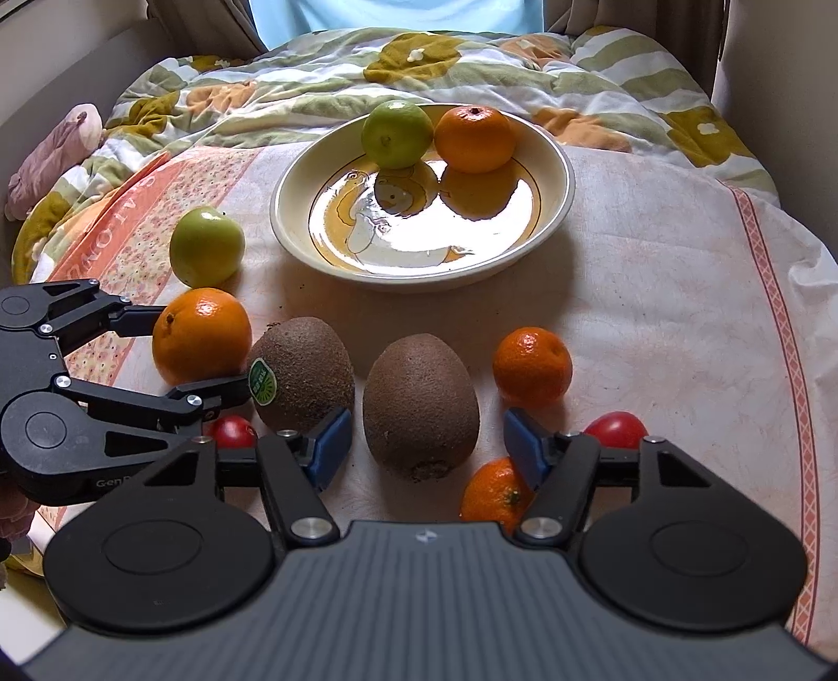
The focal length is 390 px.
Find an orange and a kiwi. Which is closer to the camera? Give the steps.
Orange: at (202, 337), depth ≈ 17.2 cm
Kiwi: at (420, 401), depth ≈ 12.6 cm
Depths: 12.6 < 17.2
Closer: kiwi
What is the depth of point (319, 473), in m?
0.09
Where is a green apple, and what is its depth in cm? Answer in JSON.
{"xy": [397, 133], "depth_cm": 25.4}
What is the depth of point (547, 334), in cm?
17.0
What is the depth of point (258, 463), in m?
0.08
